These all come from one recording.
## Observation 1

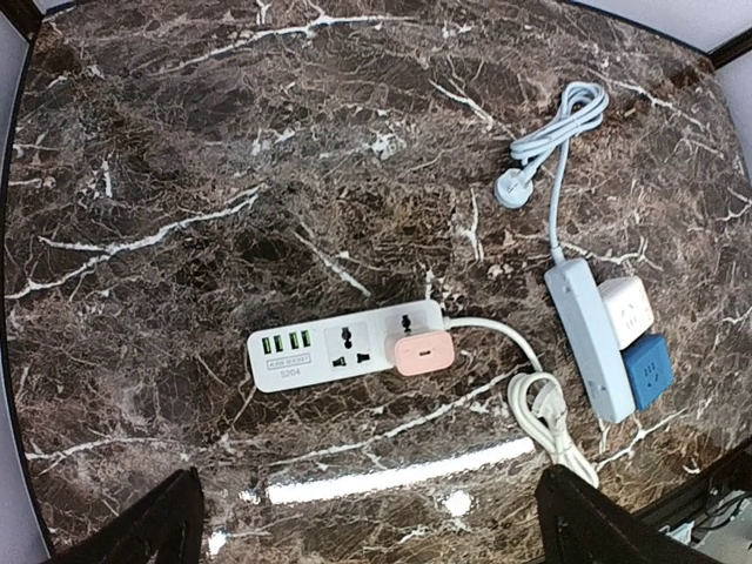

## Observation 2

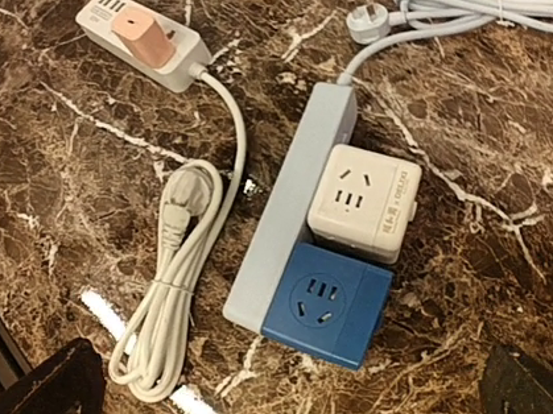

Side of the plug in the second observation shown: right.
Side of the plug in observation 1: right.
